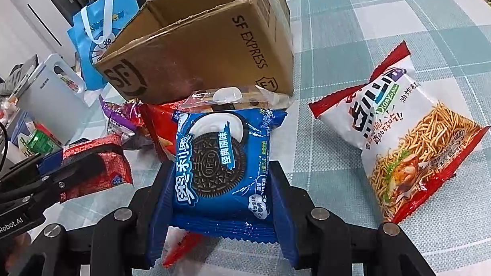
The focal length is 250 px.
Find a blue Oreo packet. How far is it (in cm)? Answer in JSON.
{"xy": [221, 189], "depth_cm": 10.2}
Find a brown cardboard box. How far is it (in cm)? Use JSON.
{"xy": [219, 29], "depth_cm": 19.2}
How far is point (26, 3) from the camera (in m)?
2.319
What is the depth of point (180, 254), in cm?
15.5
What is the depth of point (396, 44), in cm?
20.7
